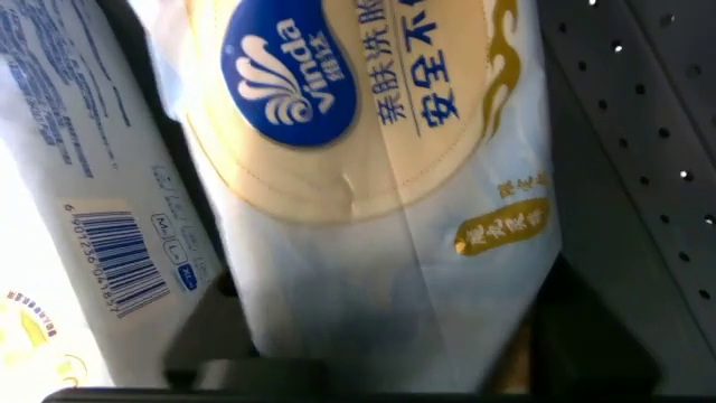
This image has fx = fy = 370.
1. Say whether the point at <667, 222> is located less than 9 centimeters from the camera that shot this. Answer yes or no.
no
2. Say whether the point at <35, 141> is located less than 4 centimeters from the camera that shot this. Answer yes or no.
no
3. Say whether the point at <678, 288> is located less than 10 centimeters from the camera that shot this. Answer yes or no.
no
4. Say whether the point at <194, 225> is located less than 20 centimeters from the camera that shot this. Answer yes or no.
yes
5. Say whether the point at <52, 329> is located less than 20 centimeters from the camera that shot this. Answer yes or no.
yes
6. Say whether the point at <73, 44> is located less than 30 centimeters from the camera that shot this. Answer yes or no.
yes
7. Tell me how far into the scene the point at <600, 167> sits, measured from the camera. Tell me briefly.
In camera coordinates, the point at <600, 167> has a depth of 21.8 centimeters.
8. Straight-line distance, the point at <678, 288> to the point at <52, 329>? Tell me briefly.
Between the point at <678, 288> and the point at <52, 329>, the distance is 29.9 centimeters.
